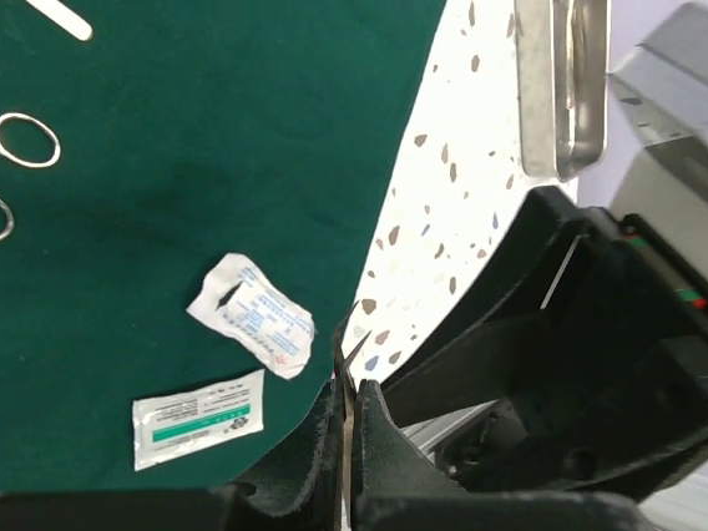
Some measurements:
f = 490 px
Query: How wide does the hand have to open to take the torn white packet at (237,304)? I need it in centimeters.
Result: 4.4 cm
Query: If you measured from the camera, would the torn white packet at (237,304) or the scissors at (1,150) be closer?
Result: the scissors
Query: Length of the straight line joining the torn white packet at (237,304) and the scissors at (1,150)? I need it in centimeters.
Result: 14.7 cm
